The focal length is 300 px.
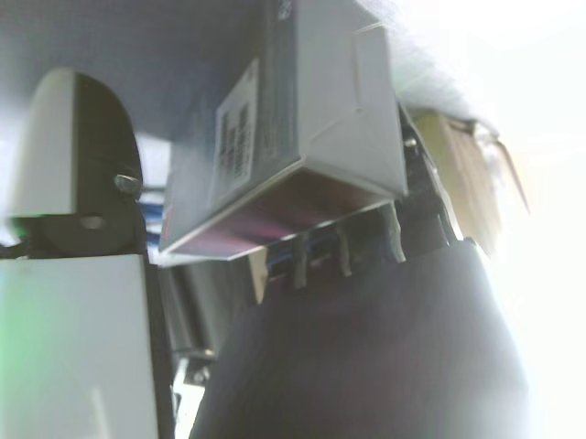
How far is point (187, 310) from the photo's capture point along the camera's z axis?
81.7 cm

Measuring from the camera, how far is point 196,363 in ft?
1.236

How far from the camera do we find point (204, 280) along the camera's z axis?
851 millimetres

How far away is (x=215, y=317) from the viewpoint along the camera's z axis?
2.745 feet

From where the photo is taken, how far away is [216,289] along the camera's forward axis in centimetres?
85.8

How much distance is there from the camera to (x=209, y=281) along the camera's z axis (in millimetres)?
855

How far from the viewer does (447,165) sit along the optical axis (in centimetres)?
19.9

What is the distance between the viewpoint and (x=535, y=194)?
1.386ft
